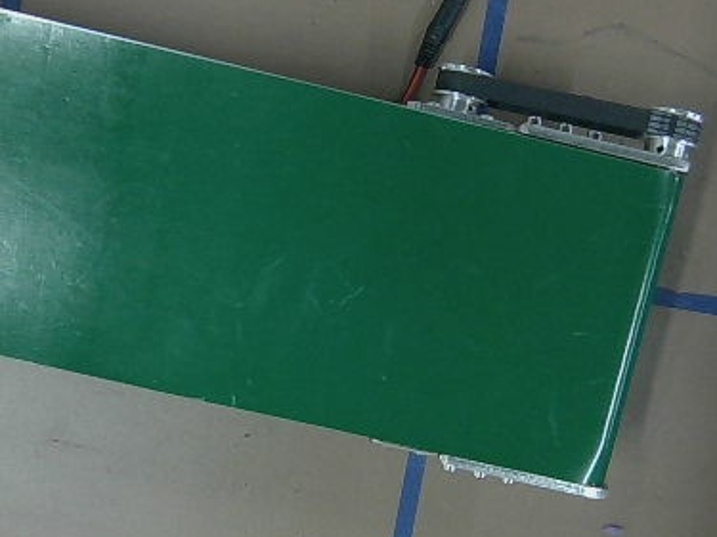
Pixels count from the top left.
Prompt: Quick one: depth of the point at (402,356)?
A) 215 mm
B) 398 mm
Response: B)

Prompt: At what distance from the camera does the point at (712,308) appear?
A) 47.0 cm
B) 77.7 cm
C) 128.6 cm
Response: A)

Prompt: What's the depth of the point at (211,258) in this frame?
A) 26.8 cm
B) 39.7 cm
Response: B)

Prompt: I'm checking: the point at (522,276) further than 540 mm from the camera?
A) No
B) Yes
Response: A)

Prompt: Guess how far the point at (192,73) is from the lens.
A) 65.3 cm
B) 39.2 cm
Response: B)

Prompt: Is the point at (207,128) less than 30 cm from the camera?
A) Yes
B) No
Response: B)

